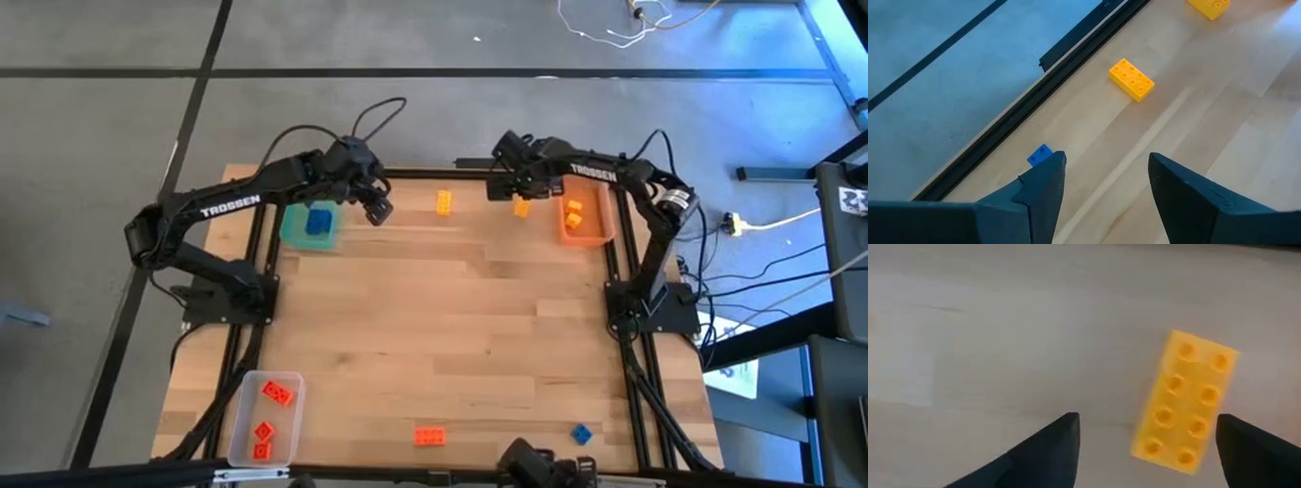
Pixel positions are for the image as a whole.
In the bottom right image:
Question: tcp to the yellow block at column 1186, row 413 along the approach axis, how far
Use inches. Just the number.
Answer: 1.4

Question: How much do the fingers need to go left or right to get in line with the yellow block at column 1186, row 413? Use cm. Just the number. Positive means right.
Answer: 2.0

